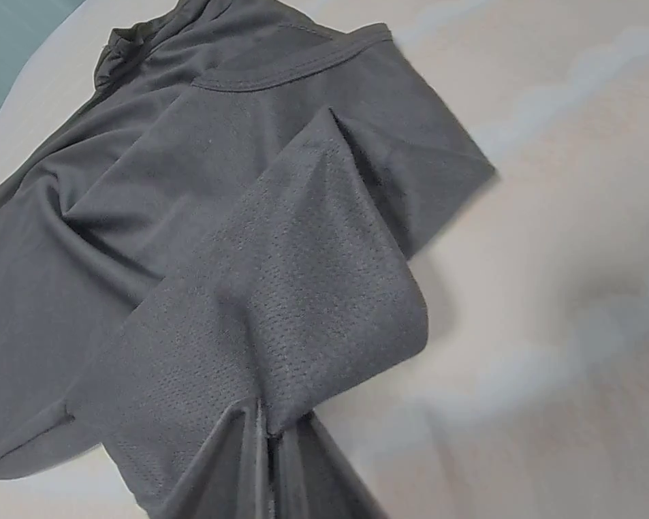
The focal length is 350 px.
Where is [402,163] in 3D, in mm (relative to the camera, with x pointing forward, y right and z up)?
(120, 28, 33)

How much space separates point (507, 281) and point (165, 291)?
0.12 m

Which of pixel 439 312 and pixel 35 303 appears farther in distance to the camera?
pixel 35 303

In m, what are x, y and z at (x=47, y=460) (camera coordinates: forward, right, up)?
(0.149, -0.150, -0.120)

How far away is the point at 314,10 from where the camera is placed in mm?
192

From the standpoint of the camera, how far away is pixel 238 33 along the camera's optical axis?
0.21m

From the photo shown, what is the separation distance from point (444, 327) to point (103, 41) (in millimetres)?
580

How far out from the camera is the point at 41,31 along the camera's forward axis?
108.7 cm

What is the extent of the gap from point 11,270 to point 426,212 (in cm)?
33.0

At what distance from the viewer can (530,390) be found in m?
0.09

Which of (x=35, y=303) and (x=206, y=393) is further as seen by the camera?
(x=35, y=303)

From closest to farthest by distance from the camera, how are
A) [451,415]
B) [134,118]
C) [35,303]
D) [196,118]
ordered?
[451,415] → [196,118] → [35,303] → [134,118]

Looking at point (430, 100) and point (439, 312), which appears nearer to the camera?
point (439, 312)

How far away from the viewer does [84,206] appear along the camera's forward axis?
18.8 cm

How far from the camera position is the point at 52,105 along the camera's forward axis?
39.2cm

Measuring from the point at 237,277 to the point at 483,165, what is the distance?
0.09 meters

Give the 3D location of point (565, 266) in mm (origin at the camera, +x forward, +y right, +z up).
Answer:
(100, 74, -4)

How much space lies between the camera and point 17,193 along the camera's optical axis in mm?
296

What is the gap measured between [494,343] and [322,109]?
0.10 m

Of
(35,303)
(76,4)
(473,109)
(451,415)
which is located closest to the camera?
(451,415)

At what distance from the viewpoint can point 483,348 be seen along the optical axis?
0.338 ft

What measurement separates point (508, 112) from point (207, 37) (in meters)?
0.22

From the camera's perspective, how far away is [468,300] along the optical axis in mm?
109
